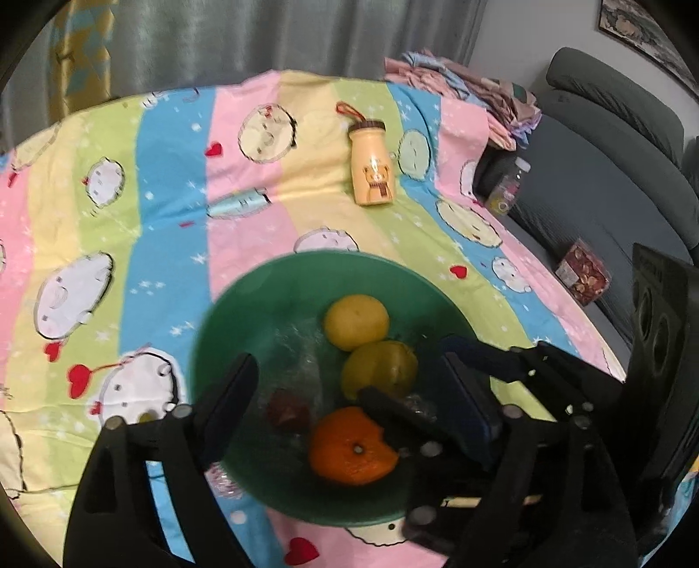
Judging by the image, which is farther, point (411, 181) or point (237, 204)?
point (411, 181)

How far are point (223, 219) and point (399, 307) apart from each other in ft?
0.929

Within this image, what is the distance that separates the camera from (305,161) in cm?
39.5

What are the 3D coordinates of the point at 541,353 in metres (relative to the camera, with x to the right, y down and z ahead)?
(0.120, 0.043, 0.134)

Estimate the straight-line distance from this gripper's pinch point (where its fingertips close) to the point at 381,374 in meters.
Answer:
0.063

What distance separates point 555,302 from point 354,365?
0.422 metres

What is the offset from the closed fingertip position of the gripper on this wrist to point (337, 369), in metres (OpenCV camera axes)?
(-0.011, 0.039, 0.098)

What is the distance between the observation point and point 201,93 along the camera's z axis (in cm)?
29.2

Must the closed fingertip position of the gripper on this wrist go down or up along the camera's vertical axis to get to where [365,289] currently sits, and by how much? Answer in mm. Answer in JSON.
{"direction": "up", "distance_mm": 31}

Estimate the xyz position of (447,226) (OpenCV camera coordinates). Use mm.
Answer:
(174, -107, 451)

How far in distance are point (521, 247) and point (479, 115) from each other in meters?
0.313

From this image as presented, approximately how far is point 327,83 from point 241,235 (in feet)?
1.010

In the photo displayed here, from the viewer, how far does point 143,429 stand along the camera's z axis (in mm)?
60

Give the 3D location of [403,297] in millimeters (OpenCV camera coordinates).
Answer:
(47, 11, 239)

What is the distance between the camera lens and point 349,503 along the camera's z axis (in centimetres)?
12.2

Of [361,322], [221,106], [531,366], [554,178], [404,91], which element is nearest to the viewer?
[531,366]

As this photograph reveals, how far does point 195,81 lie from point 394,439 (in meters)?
0.564

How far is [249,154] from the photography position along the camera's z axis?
0.343 meters

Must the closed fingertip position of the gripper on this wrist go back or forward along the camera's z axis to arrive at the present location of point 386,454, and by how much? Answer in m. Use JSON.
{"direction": "forward", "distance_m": 0.019}

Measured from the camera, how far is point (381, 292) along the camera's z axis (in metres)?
0.244

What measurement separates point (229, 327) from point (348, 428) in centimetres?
11.2

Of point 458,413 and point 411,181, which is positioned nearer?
point 458,413

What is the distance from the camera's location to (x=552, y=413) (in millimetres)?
100

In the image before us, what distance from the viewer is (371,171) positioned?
0.387m

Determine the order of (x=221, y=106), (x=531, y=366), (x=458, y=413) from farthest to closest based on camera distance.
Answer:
(x=221, y=106)
(x=531, y=366)
(x=458, y=413)

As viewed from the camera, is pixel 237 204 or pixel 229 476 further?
pixel 237 204

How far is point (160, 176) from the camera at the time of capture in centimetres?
30.3
